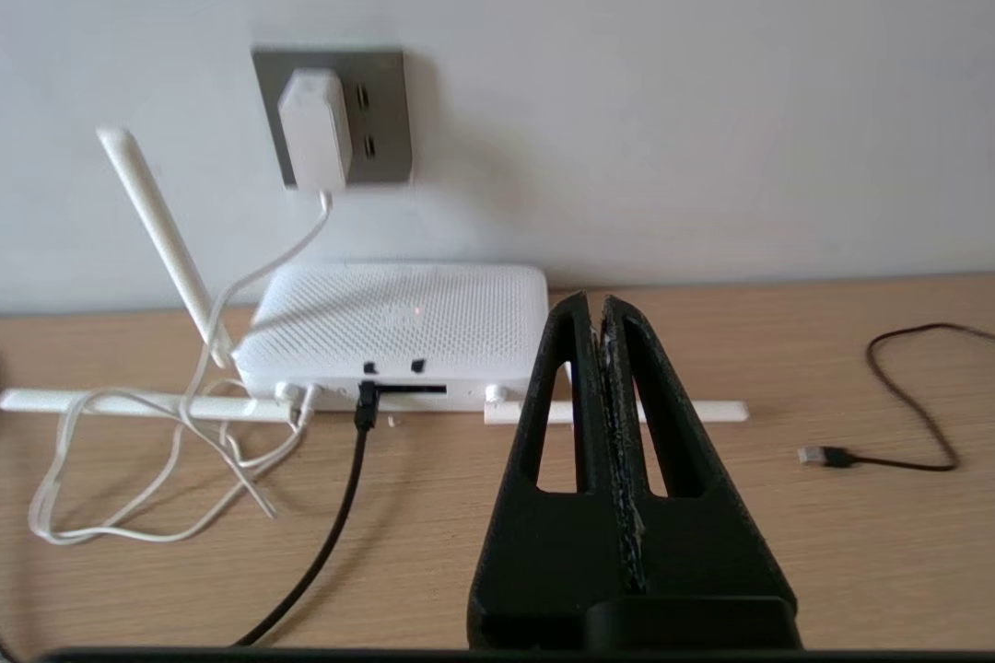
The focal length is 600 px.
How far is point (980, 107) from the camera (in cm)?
47.7
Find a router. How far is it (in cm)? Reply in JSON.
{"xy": [395, 322], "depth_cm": 41.2}
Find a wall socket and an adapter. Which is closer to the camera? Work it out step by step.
Wall socket: at (381, 115), depth ≈ 38.7 cm
Adapter: at (314, 129), depth ≈ 33.9 cm
Compare the depths: 33.9 < 38.7
Closer to the camera: adapter
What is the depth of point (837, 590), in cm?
33.2
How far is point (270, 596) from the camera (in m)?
0.31
